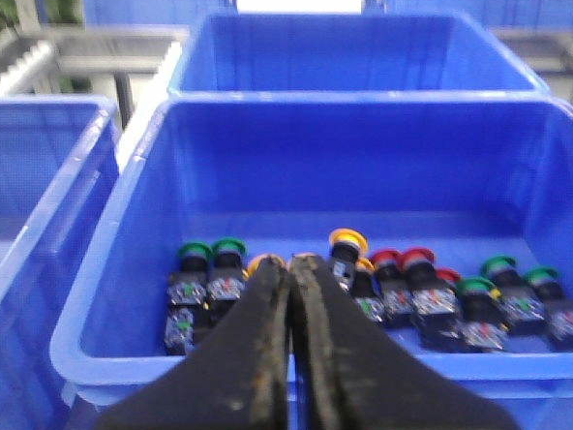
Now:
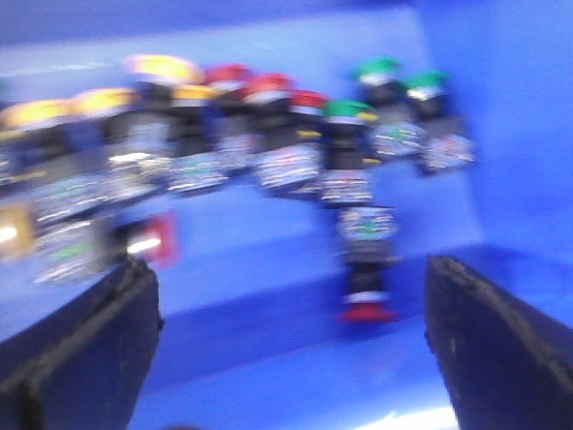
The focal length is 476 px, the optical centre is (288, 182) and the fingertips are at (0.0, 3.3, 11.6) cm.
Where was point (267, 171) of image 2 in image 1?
[419, 306]
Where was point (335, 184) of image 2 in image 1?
[475, 330]
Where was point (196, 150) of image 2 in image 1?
[367, 296]
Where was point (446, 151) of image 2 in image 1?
[568, 322]
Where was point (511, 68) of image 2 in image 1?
out of view
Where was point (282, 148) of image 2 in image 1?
[428, 291]
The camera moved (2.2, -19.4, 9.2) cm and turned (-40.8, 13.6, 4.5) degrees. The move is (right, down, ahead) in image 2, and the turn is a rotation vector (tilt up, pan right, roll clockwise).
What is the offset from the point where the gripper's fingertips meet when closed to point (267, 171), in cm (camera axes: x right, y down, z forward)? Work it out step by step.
Same point in image 1: (419, 306)
Lens distortion: small
Without the rotation = (419, 306) rotated by (40.8, -13.6, -4.5) degrees = (299, -59)
Disparity in y = -59 - 171 = -230 px
Pixels from centre = -59 - 182 = -241 px
Depth = (focal length * move down - pixels from centre * move ahead) / disparity = (476 * (-19.4) - (-241) * 9.2) / (-230) = (-9234.4 - (-2217.2)) / (-230) = -7017.2 / (-230) = 30.5 cm
Right of the camera = (x - centre x) * depth / focal length = (267 - 288) * 30.5 / 476 = -1.3 cm
Down from the camera = (y - centre y) * depth / focal length = (171 - 182) * 30.5 / 476 = -0.7 cm
Offset = (right, down, depth) - fingertips = (-1.3, -0.7, 30.5) - (0.0, 3.3, 11.6) = (-1.3, -4.0, 18.9) cm
Is that point where the fingertips would close? no
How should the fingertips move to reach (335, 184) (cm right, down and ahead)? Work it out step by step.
Same point in image 1: (475, 330)
Lens distortion: small
Without the rotation = (475, 330) rotated by (40.8, -13.6, -4.5) degrees = (352, -36)
Disparity in y = -36 - 184 = -220 px
Pixels from centre = -36 - 182 = -218 px
Depth = (focal length * move down - pixels from centre * move ahead) / disparity = (476 * (-19.4) - (-218) * 9.2) / (-220) = (-9234.4 - (-2005.6)) / (-220) = -7228.8 / (-220) = 32.9 cm
Right of the camera = (x - centre x) * depth / focal length = (335 - 288) * 32.9 / 476 = 3.2 cm
Down from the camera = (y - centre y) * depth / focal length = (184 - 182) * 32.9 / 476 = 0.1 cm
Offset = (right, down, depth) - fingertips = (3.2, 0.1, 32.9) - (0.0, 3.3, 11.6) = (3.2, -3.2, 21.3) cm
Is that point where the fingertips would close? no
